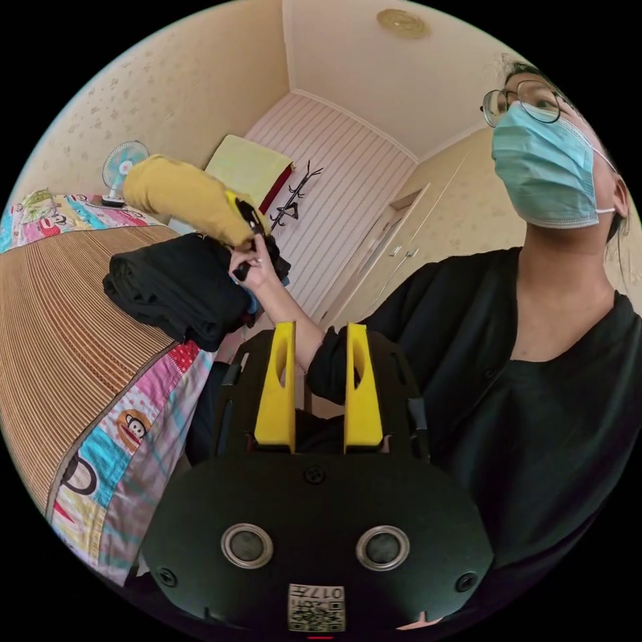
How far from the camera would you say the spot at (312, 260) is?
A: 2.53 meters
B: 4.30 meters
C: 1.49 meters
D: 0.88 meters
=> A
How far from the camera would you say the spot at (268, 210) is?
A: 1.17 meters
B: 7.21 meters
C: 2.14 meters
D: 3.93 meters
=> C
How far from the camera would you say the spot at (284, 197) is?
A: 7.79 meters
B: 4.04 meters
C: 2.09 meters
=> C
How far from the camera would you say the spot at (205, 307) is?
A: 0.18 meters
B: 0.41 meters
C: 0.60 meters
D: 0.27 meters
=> B
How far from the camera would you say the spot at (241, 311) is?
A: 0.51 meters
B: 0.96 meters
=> A
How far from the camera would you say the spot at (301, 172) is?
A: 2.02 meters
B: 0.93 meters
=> A
